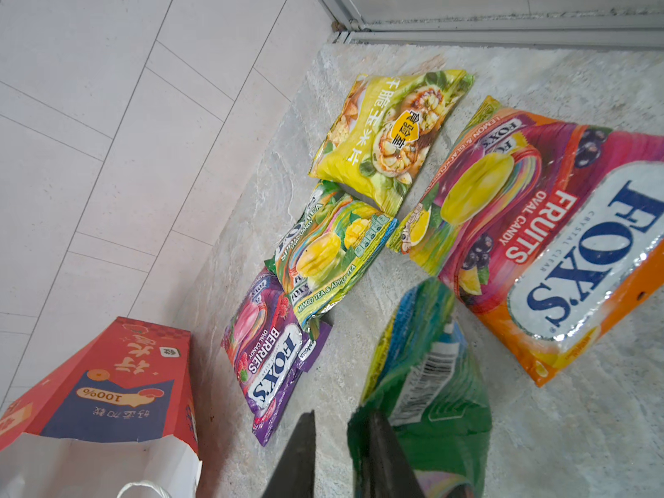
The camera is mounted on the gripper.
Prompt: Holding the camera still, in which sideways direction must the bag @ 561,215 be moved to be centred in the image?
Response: left

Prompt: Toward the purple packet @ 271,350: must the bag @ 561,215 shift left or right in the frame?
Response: left

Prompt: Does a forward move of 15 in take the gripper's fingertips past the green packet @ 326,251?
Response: yes

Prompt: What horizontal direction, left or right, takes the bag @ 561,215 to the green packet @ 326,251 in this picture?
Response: left

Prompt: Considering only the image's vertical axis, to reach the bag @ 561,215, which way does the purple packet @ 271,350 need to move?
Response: up

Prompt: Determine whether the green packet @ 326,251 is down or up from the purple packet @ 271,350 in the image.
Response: up

